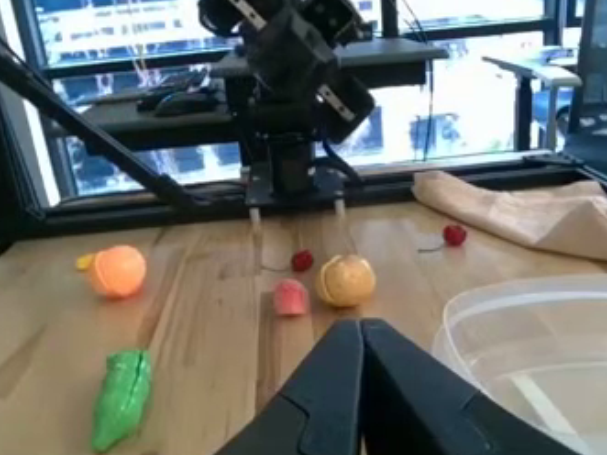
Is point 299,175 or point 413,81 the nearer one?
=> point 299,175
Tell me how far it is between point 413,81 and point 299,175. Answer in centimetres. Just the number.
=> 54.1
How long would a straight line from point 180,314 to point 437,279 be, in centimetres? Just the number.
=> 24.2
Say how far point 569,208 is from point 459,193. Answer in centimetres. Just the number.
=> 13.2
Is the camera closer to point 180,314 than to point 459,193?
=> Yes
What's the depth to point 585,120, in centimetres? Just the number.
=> 248.4
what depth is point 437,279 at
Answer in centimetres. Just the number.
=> 56.2
